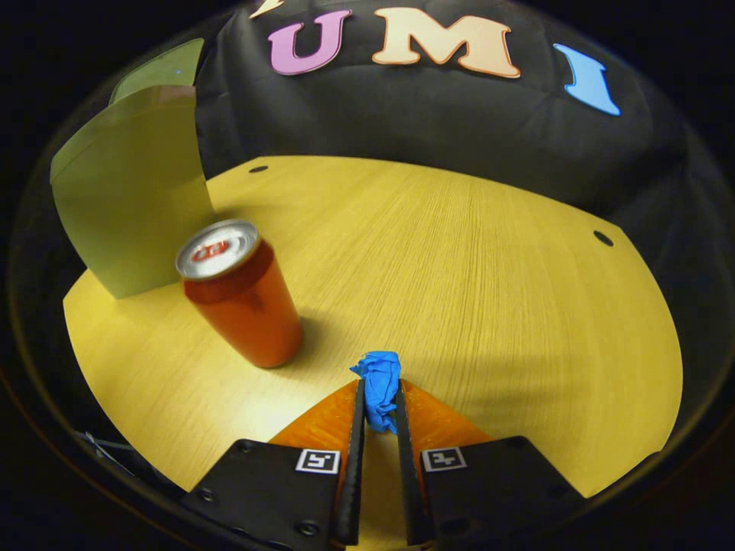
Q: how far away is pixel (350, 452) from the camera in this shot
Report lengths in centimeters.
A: 7
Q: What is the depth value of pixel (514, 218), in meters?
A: 0.38
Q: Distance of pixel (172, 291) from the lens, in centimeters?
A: 25
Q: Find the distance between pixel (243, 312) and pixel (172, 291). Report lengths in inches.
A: 8
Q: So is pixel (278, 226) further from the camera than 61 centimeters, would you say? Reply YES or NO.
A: NO
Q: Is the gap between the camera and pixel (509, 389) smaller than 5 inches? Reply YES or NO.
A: NO
